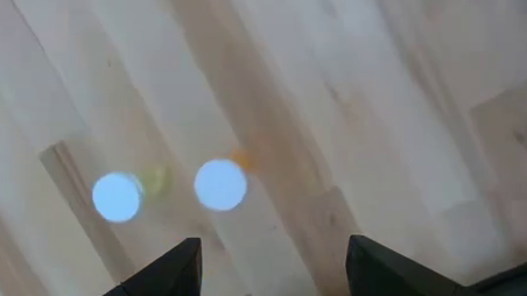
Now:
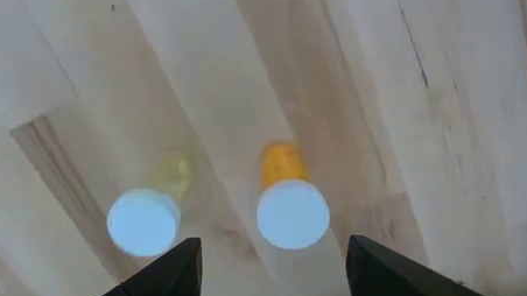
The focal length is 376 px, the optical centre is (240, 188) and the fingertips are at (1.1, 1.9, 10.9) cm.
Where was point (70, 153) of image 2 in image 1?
[80, 169]
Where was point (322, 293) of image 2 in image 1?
[281, 280]
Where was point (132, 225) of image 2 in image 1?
[116, 214]
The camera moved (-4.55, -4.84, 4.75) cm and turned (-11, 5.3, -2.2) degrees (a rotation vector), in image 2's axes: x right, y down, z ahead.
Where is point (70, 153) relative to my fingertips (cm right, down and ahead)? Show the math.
Match in image 1: (80, 169)
Lens distortion: small
Corrected for the turn = (80, 169) rotated by (11, -5.3, 2.2) degrees = (34, 85)
Disparity in y = 85 − 153 = -68 px
Pixels from centre = 85 − 188 = -103 px
Depth = (focal length × move down − pixels from centre × move ahead) ÷ disparity = (376 × (-4.84) − (-103) × 4.75) ÷ (-68) = (-1819.84 − (-489.25)) ÷ (-68) = -1330.59 ÷ (-68) = 19.6 cm
Right of the camera = (x − centre x) × depth ÷ focal length = (70 − 240) × 19.6 ÷ 376 = -8.9 cm
Down from the camera = (y − centre y) × depth ÷ focal length = (153 − 188) × 19.6 ÷ 376 = -1.8 cm
From the fingertips = (right, down, depth) − fingertips = (-8.9, -1.8, 19.6) − (1.1, 1.9, 10.9) = (-10.0, -3.7, 8.7) cm
Would closing now pinch that exact spot? no
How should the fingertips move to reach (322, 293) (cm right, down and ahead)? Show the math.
Match in image 1: (281, 280)
Lens distortion: small
Corrected for the turn = (281, 280) rotated by (11, -5.3, 2.2) degrees = (243, 207)
Disparity in y = 207 − 293 = -86 px
Pixels from centre = 207 − 188 = 19 px
Depth = (focal length × move down − pixels from centre × move ahead) ÷ disparity = (376 × (-4.84) − 19 × 4.75) ÷ (-86) = (-1819.84 − 90.25) ÷ (-86) = -1910.09 ÷ (-86) = 22.2 cm
Right of the camera = (x − centre x) × depth ÷ focal length = (322 − 240) × 22.2 ÷ 376 = 4.8 cm
Down from the camera = (y − centre y) × depth ÷ focal length = (293 − 188) × 22.2 ÷ 376 = 6.2 cm
From the fingertips = (right, down, depth) − fingertips = (4.8, 6.2, 22.2) − (1.1, 1.9, 10.9) = (3.7, 4.3, 11.3) cm
Would closing now pinch that exact spot? no
